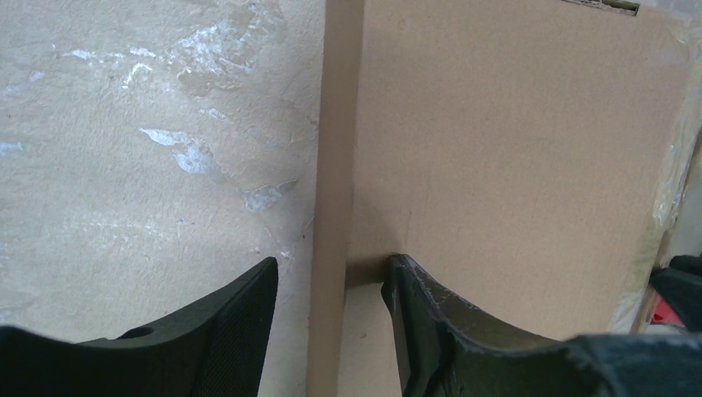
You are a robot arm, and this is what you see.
Q: Tell me the along-axis distance from the gripper's tips to the brown cardboard express box at <510, 121>.
1) 0.040 m
2) 0.158 m
3) 0.314 m
4) 0.080 m
A: 1) 0.040 m
Q: Tell me whether the brown cardboard express box at <510, 121> is left or right of the end effector.
1) left
2) right
A: 2) right
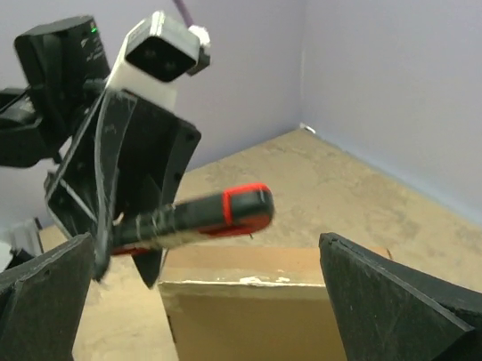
Q: Tell me the along-axis distance from the gripper's tips to the black-and-red tool handle at <232, 213>.
1) 0.039 m
2) 0.022 m
A: 2) 0.022 m
Q: Tell me whether the black-and-red tool handle at <232, 213> is left or right of the end effector.
1) right
2) left
A: 1) right
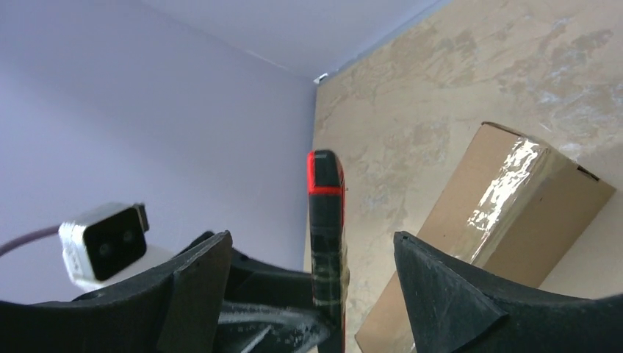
Q: Tell me the along-axis distance from the gripper's tips to the black-and-red tool handle at <325, 173>.
1) 0.014 m
2) 0.027 m
A: 2) 0.027 m
Q: Tell me whether the box at <522, 200> is left or right of the end effector.
1) right
2) left
A: 1) right
